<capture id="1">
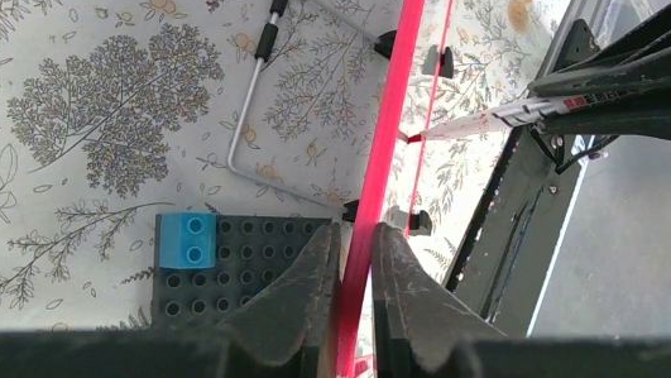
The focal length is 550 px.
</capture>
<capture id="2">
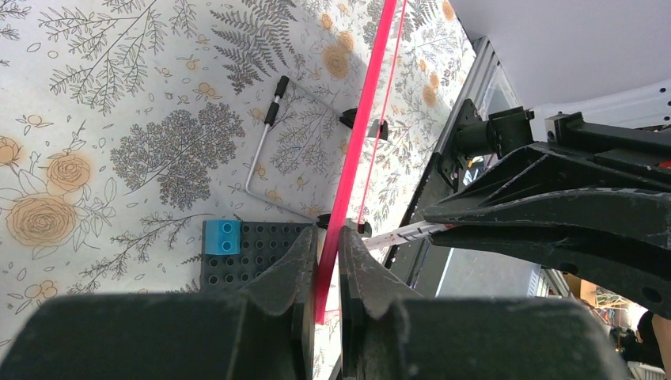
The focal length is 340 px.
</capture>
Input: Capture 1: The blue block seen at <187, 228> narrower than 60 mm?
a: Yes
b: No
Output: a: Yes
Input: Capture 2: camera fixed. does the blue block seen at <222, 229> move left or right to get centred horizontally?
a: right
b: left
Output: a: right
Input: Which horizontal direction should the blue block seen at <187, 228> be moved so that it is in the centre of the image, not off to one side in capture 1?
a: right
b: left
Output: a: right
